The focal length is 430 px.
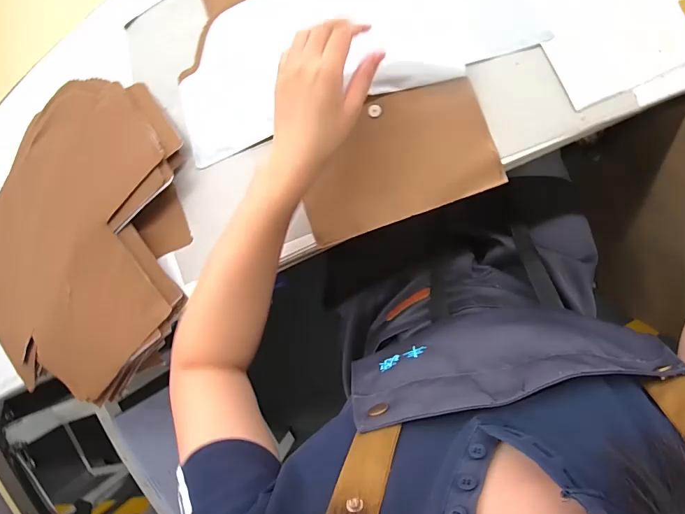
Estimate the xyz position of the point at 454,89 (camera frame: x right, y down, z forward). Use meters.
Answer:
(0.109, -0.168, 0.396)

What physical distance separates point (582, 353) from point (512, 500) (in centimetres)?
12.2

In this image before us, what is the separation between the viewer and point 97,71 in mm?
477

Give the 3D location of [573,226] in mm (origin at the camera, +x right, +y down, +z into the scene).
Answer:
(325, -40, 546)

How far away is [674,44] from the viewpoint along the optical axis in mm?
338

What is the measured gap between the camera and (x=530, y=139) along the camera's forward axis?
1.284 feet

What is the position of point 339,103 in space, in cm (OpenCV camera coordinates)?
(-0.5, -12.6, 34.3)

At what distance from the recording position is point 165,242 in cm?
47.4

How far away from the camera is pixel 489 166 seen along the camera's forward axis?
0.398m

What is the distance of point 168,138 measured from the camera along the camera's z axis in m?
0.444

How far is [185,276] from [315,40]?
0.299 metres

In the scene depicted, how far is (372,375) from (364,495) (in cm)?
10.5

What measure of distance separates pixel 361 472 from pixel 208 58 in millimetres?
447

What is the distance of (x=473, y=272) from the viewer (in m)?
0.522

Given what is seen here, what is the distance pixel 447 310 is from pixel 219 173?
29.6cm

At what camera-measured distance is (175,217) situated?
1.536ft

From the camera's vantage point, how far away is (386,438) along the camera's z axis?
25.5 cm
